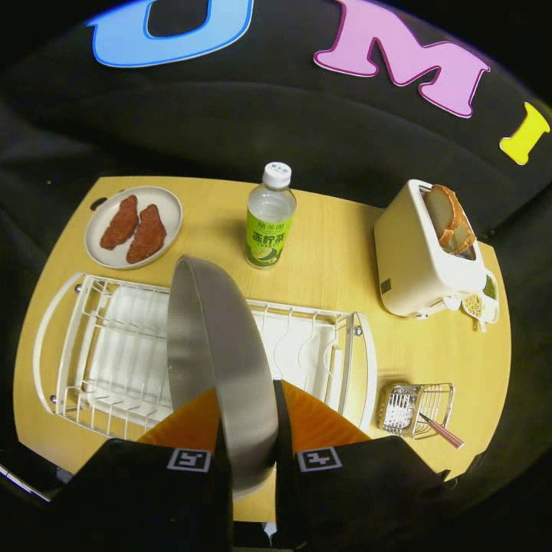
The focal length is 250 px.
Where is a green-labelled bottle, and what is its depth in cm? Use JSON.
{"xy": [270, 218], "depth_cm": 29.0}
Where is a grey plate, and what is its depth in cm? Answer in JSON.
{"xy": [220, 368], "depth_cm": 9.2}
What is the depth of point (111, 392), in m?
0.31
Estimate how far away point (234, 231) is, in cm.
44.7
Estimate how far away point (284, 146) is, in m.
0.44
